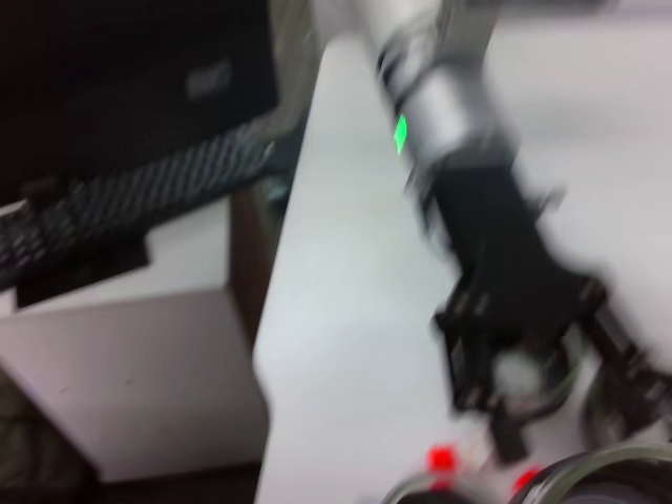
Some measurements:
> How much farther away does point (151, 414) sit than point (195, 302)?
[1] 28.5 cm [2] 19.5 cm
[2]
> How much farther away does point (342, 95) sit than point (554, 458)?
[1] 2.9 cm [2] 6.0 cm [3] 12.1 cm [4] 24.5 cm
[4]
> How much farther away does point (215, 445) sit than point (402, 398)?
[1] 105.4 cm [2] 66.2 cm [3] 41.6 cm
[2]
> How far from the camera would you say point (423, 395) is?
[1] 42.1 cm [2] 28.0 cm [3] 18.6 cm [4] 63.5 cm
[1]
